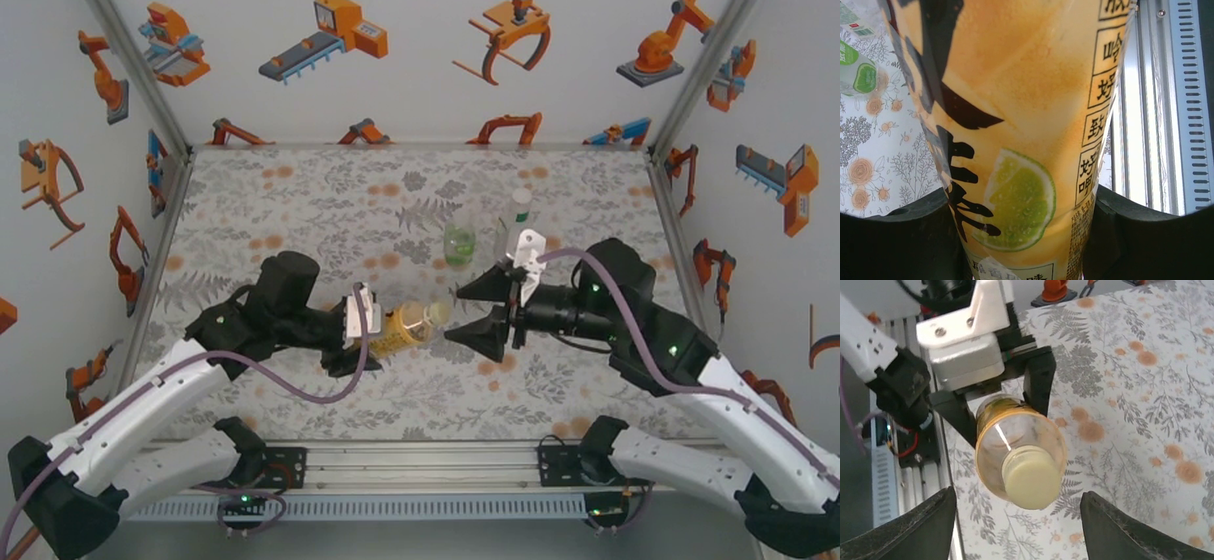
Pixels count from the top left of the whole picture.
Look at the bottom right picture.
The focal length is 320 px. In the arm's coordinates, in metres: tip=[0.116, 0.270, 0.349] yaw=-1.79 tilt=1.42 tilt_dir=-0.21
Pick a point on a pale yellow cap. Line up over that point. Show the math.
Pale yellow cap: at (1030, 480)
Where the gripper would land: (1019, 513)
Gap right in the picture ≈ 0.005 m
Gap up in the picture ≈ 0.013 m
Picture right, in the arm's axes = (cos(yaw), sin(yaw)) = (cos(-1.79), sin(-1.79)) = (-0.217, -0.976)
Picture up, in the arm's axes = (-sin(yaw), cos(yaw)) = (0.976, -0.217)
Move = gap right · picture right + gap up · picture up = 0.005 · (-0.217, -0.976) + 0.013 · (0.976, -0.217) = (0.012, -0.008) m
New position = tip + move = (0.116, 0.270) + (0.012, -0.008) = (0.128, 0.262) m
Distance to move = √(0.012² + (-0.008)²) = 0.014 m
Lined up before moving (within 0.02 m)? 0.014 < 0.02, so yes
